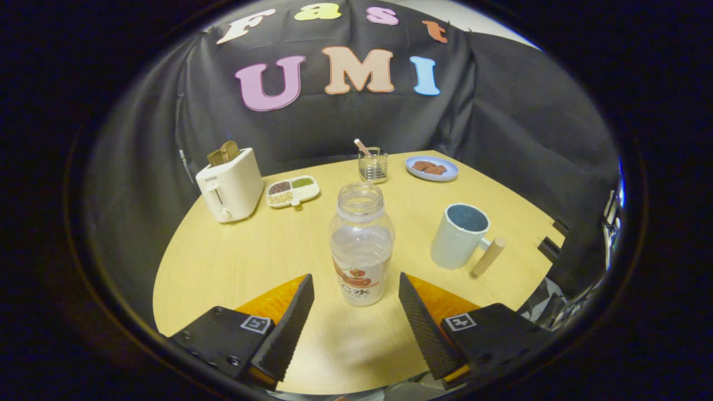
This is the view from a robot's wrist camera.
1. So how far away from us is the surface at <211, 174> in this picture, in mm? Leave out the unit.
304
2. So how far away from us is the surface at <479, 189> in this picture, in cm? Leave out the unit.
53.0
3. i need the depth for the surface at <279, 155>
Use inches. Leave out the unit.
29.2
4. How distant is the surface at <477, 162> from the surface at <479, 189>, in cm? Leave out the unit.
72.6
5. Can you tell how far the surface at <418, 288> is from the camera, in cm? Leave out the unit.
11.4
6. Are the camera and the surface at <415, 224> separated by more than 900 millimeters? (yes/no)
no
